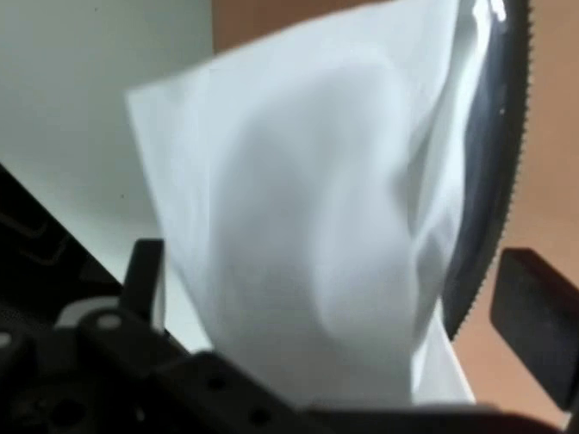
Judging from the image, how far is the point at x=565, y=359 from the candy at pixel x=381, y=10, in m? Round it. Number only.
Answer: Not visible.
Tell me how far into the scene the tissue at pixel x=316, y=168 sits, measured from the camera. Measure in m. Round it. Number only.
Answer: 0.12
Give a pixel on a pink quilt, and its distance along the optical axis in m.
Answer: Can't see any pink quilt.
